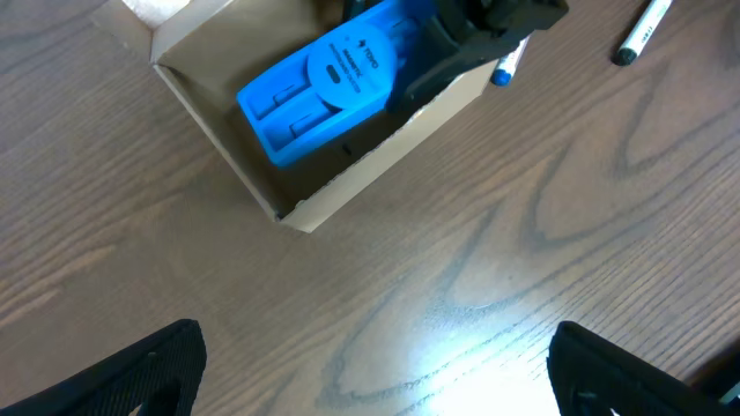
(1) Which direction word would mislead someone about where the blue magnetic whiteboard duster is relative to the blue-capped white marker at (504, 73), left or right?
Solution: right
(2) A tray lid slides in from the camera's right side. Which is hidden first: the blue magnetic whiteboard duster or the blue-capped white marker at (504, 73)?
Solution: the blue-capped white marker
